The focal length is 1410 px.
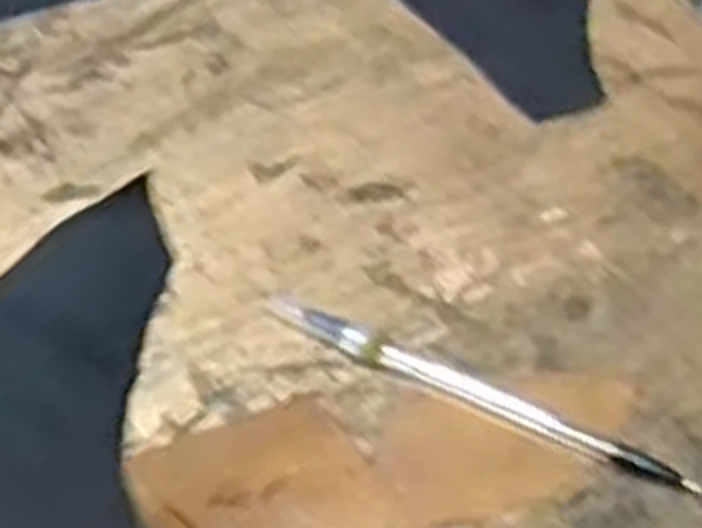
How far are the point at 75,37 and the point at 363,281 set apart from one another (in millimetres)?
184

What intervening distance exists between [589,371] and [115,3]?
0.271 meters

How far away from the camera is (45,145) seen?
1.854ft

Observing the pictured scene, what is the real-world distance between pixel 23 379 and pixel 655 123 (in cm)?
30.9

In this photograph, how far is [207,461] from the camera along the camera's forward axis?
18.75 inches

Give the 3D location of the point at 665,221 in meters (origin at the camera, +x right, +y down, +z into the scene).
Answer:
(0.116, -0.016, 0.534)

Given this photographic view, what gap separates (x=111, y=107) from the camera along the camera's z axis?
57.8 cm

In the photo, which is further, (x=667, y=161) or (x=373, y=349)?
(x=667, y=161)

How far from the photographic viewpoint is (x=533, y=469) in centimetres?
47.4

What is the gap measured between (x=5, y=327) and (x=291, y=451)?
157mm

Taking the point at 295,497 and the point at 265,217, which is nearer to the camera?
the point at 295,497

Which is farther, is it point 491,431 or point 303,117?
point 303,117

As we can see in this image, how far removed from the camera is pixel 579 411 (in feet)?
1.596

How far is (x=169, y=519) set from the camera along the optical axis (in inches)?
18.18

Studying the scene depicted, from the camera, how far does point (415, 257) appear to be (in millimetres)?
528

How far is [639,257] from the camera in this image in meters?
0.524

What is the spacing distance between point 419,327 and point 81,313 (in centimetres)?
17.6

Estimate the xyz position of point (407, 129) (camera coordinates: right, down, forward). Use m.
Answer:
(0.022, -0.054, 0.565)

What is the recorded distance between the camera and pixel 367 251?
0.531 metres

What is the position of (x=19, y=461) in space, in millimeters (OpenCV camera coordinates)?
(-79, 47, 334)

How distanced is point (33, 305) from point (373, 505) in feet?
0.528
